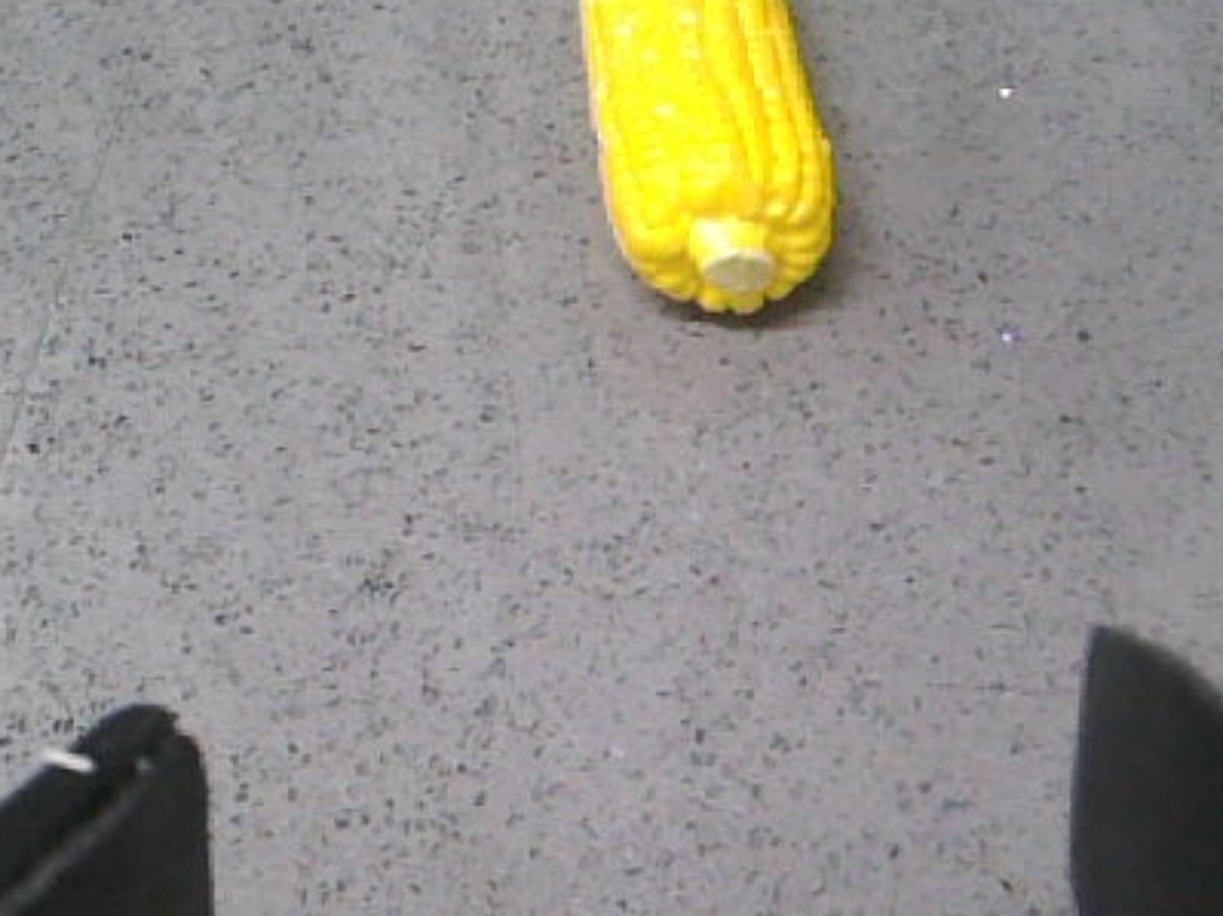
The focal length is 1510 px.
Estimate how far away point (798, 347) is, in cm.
34.2
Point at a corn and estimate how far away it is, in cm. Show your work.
Location: (703, 111)
Edge pixels: (590, 60), (793, 30)
Span in pixels = √((793 − 590)² + (60 − 30)²) = 205 px
Real span ≈ 4.7 cm
Distance = focal length × real span ÷ span in pixels = 1510 × 4.7 ÷ 205 = 34.6 cm
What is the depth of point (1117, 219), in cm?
36.6
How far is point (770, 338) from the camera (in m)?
0.34
